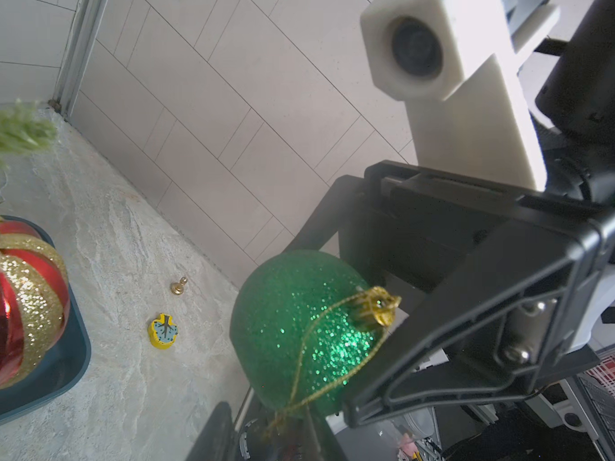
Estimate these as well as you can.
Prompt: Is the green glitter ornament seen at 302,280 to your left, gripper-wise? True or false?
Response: false

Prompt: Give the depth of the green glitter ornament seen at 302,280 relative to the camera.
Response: about 10.4 cm

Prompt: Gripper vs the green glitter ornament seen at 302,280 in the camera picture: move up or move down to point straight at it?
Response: up

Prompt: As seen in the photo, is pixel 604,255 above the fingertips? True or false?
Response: true

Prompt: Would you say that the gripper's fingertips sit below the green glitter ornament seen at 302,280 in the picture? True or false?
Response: true

